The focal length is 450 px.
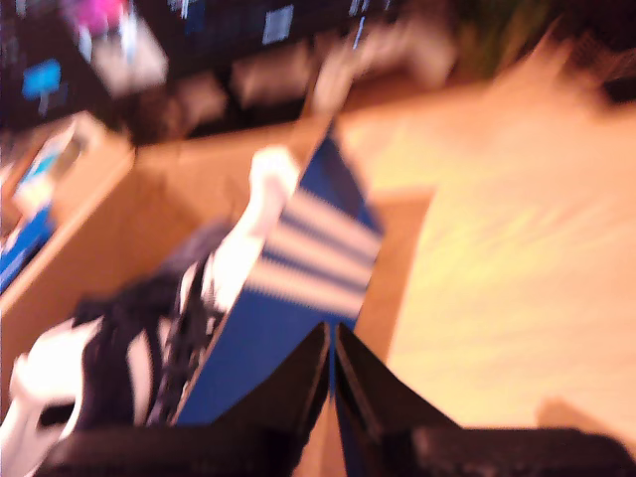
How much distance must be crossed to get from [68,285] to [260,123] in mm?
319

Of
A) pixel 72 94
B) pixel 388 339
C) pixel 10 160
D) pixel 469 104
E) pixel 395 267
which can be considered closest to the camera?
pixel 388 339

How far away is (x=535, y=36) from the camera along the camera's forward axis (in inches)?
17.65

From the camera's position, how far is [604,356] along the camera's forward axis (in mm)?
234

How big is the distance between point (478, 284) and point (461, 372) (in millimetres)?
61

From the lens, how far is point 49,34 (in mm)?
471

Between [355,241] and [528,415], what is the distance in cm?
14.8

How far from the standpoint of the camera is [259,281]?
0.224 meters

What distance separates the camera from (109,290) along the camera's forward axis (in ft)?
1.151

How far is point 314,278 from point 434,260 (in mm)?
100

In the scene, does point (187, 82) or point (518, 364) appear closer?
point (518, 364)

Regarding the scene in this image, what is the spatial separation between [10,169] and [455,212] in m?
0.716

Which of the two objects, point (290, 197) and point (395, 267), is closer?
point (290, 197)

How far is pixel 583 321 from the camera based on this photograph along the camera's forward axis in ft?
0.823

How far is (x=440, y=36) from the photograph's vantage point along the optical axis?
1.542ft

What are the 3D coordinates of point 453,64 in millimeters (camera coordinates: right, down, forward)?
(135, -183, 475)

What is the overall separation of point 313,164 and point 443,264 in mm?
119

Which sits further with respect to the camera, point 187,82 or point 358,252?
point 187,82

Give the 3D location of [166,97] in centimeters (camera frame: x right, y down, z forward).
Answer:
(-23.1, -20.6, 66.5)

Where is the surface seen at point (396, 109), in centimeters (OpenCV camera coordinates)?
(7.6, -13.6, 47.7)

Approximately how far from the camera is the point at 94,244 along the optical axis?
344 mm

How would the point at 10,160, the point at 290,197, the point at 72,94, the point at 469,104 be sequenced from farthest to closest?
the point at 10,160, the point at 72,94, the point at 469,104, the point at 290,197

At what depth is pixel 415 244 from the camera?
0.339 m
